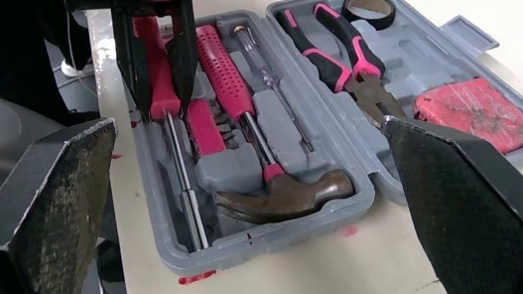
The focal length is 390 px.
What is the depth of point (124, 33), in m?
0.241
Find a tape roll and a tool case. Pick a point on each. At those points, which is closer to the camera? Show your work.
Tape roll: pixel (372, 7), depth ≈ 33.1 cm
Tool case: pixel (425, 57), depth ≈ 29.0 cm
Comparison: 29.0 < 33.1
Closer to the camera: tool case
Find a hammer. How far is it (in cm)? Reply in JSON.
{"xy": [290, 200], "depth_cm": 21.0}
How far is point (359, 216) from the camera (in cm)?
20.6
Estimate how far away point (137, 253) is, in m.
0.210
